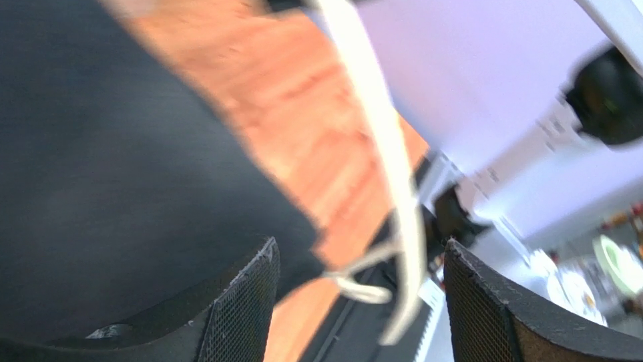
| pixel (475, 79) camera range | 33 in |
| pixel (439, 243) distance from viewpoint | 26 in |
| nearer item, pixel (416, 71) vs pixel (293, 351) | pixel (293, 351) |
